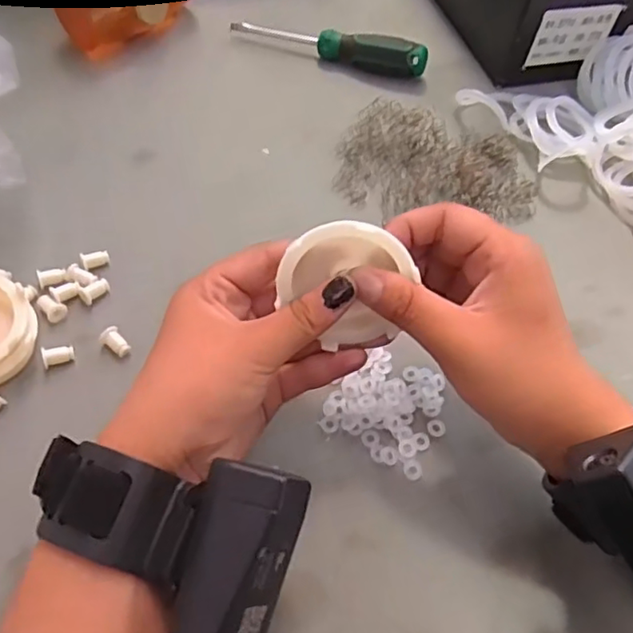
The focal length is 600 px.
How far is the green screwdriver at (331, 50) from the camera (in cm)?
48.7
